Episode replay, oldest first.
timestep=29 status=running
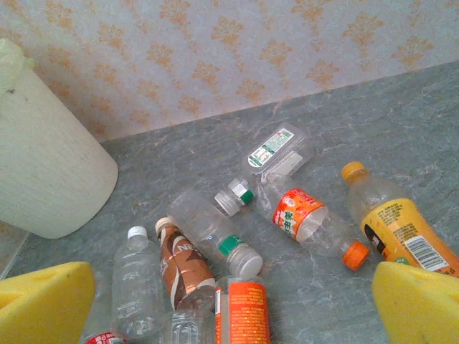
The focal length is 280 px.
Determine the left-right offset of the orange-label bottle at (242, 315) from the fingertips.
Right 9 mm.
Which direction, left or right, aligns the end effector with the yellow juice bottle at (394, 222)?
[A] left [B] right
[B] right
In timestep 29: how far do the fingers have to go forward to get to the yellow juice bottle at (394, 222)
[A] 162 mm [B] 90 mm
[A] 162 mm
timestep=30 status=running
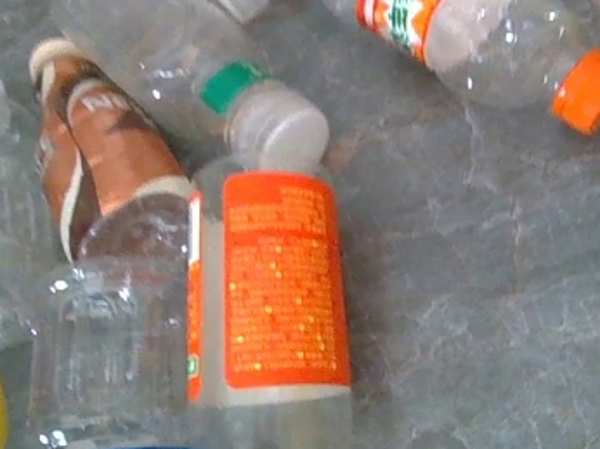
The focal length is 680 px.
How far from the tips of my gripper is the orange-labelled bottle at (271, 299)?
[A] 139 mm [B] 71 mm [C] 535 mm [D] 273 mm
[A] 139 mm
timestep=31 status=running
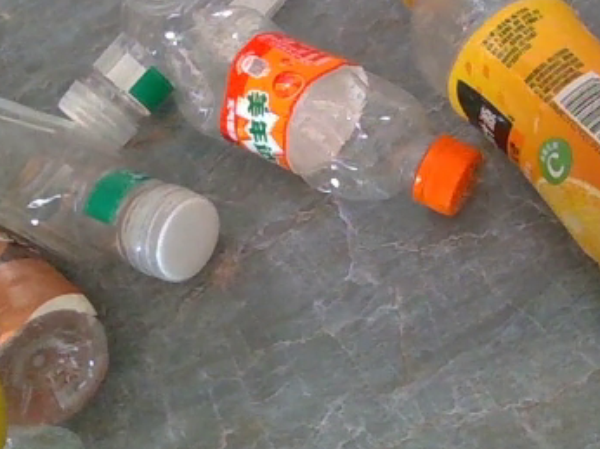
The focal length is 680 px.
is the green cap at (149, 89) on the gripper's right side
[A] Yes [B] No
[B] No
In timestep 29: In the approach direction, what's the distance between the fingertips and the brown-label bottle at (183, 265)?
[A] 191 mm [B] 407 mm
[A] 191 mm
